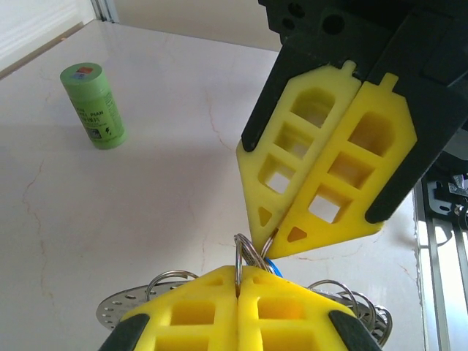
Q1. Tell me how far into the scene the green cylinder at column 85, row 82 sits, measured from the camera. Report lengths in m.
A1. 0.332 m

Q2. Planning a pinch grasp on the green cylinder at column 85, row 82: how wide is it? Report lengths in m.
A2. 0.047 m

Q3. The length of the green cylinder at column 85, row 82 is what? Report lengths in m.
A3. 0.113 m

